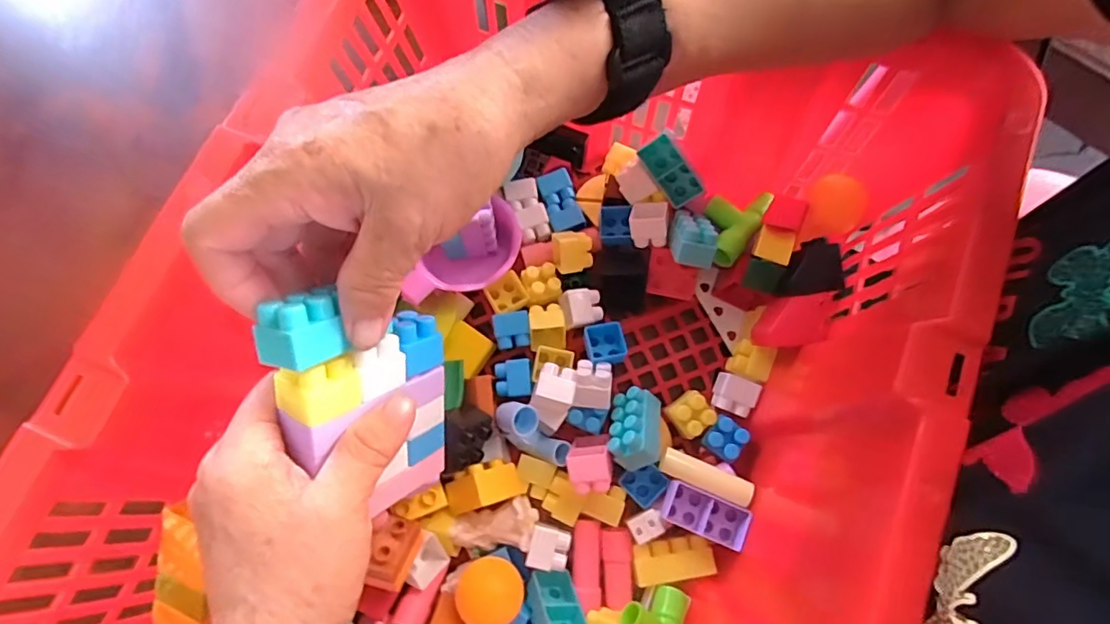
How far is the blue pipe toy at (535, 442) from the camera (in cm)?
35.6
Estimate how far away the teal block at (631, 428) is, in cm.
35.1
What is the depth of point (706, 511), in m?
0.335
